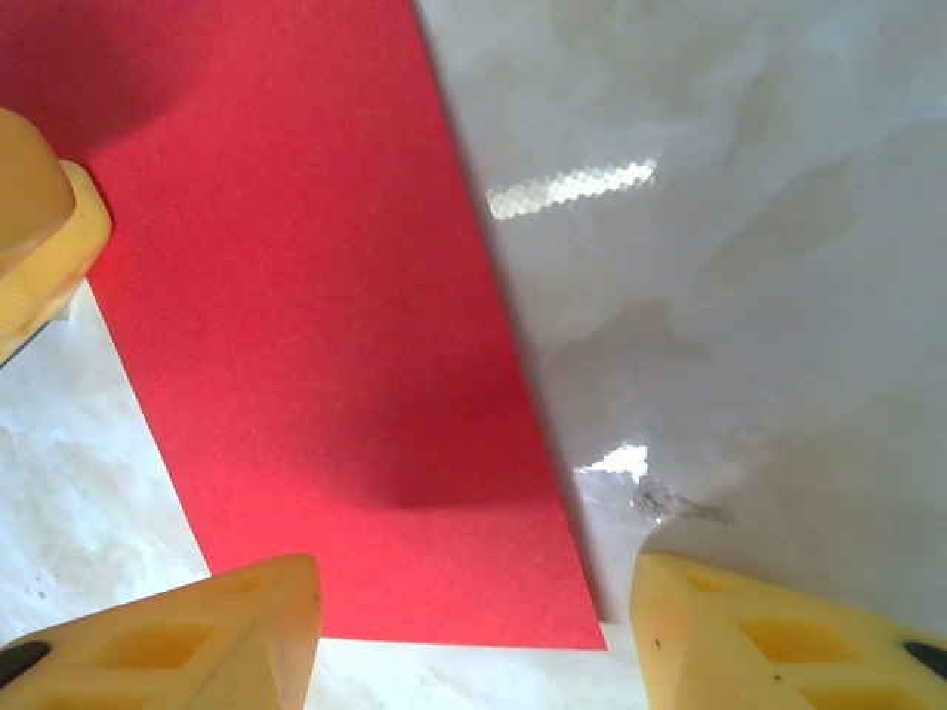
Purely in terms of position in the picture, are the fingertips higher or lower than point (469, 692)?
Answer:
Higher.
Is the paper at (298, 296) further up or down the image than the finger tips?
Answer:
Up.
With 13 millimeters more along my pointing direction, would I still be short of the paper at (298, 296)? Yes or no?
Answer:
Yes.
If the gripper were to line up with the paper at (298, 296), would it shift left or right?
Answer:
Left.
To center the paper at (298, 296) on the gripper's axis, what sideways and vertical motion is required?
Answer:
Left: 30 millimeters / up: 40 millimeters.
